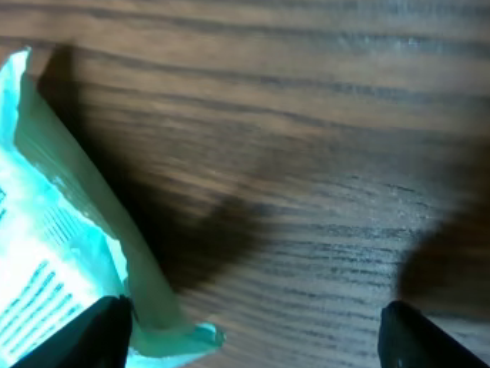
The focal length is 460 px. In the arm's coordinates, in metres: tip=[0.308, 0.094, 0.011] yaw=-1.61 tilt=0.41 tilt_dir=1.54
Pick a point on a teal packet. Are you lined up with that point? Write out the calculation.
Teal packet: pixel (40, 247)
Where the gripper would land: (285, 272)
Offset right in the picture ≈ -0.054 m
Offset up in the picture ≈ 0.005 m
Picture right, in the arm's axes = (cos(yaw), sin(yaw)) = (cos(-1.61), sin(-1.61)) = (-0.039, -0.999)
Picture up, in the arm's axes = (-sin(yaw), cos(yaw)) = (0.999, -0.039)
Move = offset right × picture right + offset up × picture up = -0.054 × (-0.039, -0.999) + 0.005 × (0.999, -0.039) = (0.007, 0.054) m
New position = tip + move = (0.308, 0.094) + (0.007, 0.054) = (0.315, 0.148) m
Distance to move = √(0.007² + 0.054²) = 0.054 m
Lined up (within 0.02 m)? 0.054 ≥ 0.02, so no
